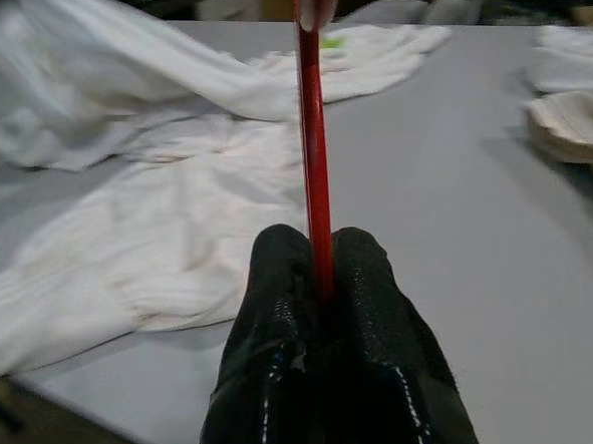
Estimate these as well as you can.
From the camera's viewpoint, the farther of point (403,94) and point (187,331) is point (403,94).
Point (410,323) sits sixty-three millimetres from the camera.
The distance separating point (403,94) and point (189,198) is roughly two hundred seventy-three millimetres.
